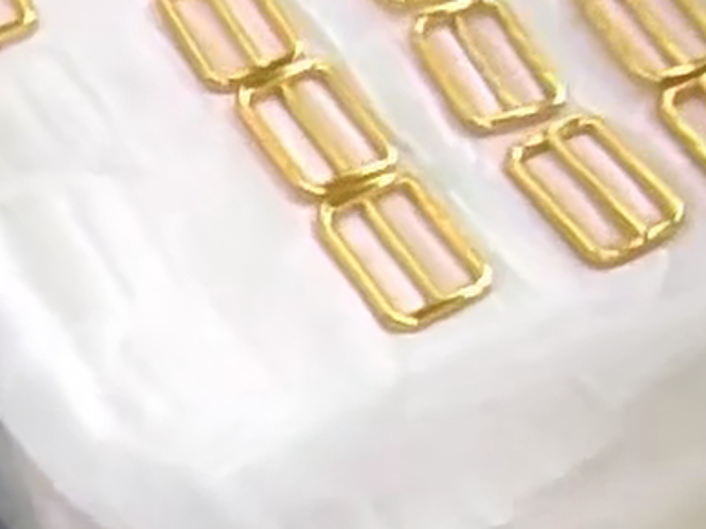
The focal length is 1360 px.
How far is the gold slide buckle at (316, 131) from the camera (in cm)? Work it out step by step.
Endpoints: (280, 69), (354, 193)
Real size ≈ 3.8 cm
Size in the image = √((354 − 280)² + (193 − 69)²) = 144 px
Depth = focal length × real size / size in the image = 1360 × 3.8 / 144 = 35.9 cm
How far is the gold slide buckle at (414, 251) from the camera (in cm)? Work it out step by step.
Endpoints: (342, 185), (439, 321)
Real size ≈ 4.2 cm
Size in the image = √((439 − 342)² + (321 − 185)²) = 167 px
Depth = focal length × real size / size in the image = 1360 × 4.2 / 167 = 34.2 cm
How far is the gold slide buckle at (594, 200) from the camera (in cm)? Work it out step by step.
Endpoints: (538, 127), (654, 251)
Real size ≈ 4.3 cm
Size in the image = √((654 − 538)² + (251 − 127)²) = 170 px
Depth = focal length × real size / size in the image = 1360 × 4.3 / 170 = 34.4 cm
